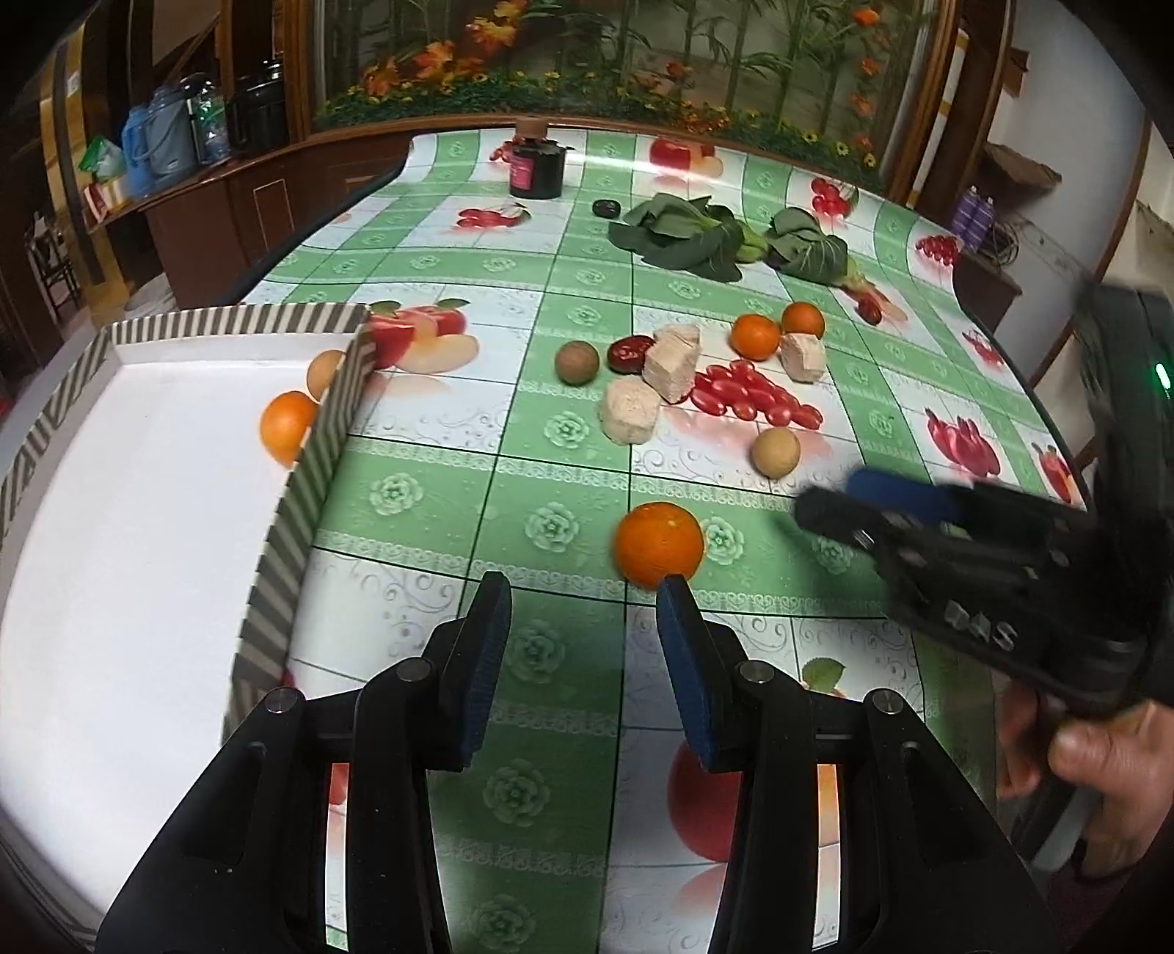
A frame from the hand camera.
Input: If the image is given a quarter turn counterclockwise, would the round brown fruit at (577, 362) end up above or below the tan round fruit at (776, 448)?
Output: below
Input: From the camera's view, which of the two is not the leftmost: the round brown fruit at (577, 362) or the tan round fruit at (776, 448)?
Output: the tan round fruit
